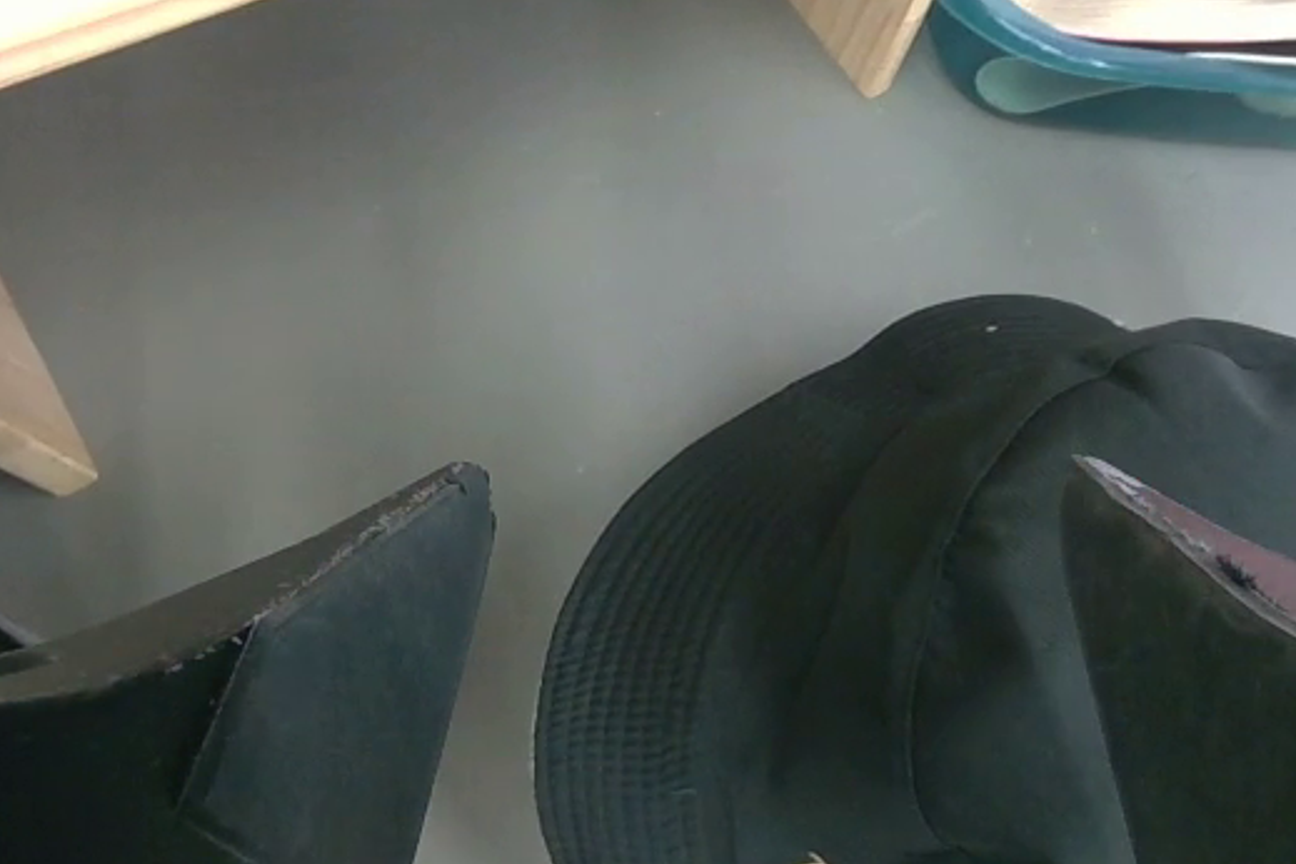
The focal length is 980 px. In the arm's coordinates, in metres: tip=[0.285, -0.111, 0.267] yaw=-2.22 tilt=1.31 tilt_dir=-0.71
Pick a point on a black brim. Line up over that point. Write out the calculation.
Black brim: pixel (755, 495)
Where the gripper would land: (685, 625)
Offset right in the image ≈ 0.018 m
Offset up in the image ≈ 0.035 m
Image right, in the arm's axes = (cos(yaw), sin(yaw)) = (cos(-2.22), sin(-2.22)) = (-0.605, -0.797)
Image up, in the arm's axes = (-sin(yaw), cos(yaw)) = (0.797, -0.605)
Move = offset right · image right + offset up · image up = 0.018 · (-0.605, -0.797) + 0.035 · (0.797, -0.605) = (0.017, -0.036) m
Target = tip + move = (0.285, -0.111) + (0.017, -0.036) = (0.302, -0.147) m
Length of the move = √(0.017² + (-0.036)²) = 0.040 m
Lined up before the move (within 0.02 m)? 0.040 ≥ 0.02, so no
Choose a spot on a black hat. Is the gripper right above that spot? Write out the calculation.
Black hat: pixel (820, 720)
Where the gripper would land: (685, 625)
Offset right in the image ≈ 0.024 m
Offset up in the image ≈ -0.028 m
Image right, in the arm's axes = (cos(yaw), sin(yaw)) = (cos(-2.22), sin(-2.22)) = (-0.605, -0.797)
Image up, in the arm's axes = (-sin(yaw), cos(yaw)) = (0.797, -0.605)
Move = offset right · image right + offset up · image up = 0.024 · (-0.605, -0.797) + (-0.028) · (0.797, -0.605) = (-0.037, -0.002) m
Target = tip + move = (0.285, -0.111) + (-0.037, -0.002) = (0.248, -0.113) m
Length of the move = √((-0.037)² + (-0.002)²) = 0.037 m
Lined up (within 0.02 m)? 0.037 ≥ 0.02, so no
